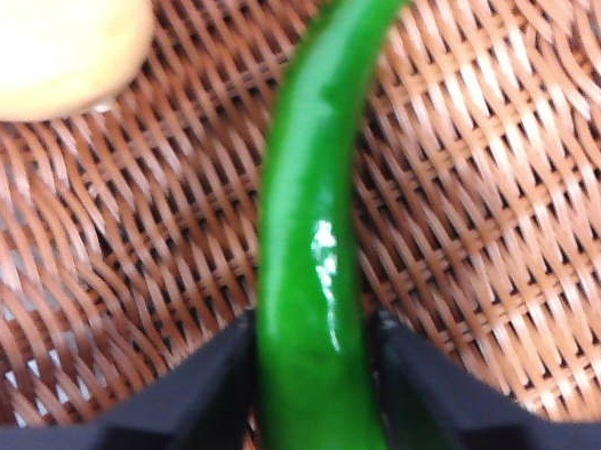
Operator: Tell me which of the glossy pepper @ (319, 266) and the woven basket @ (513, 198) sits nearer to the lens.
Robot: The glossy pepper.
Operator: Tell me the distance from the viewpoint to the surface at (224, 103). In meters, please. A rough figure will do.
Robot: Approximately 0.15 meters.
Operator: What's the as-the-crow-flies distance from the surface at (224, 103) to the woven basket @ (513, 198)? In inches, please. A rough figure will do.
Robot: Approximately 3 inches.
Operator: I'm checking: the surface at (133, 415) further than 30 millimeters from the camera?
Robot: Yes.
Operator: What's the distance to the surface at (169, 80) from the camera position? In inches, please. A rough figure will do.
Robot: Approximately 6 inches.
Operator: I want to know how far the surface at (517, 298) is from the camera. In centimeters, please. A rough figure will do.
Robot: Approximately 14 centimeters.
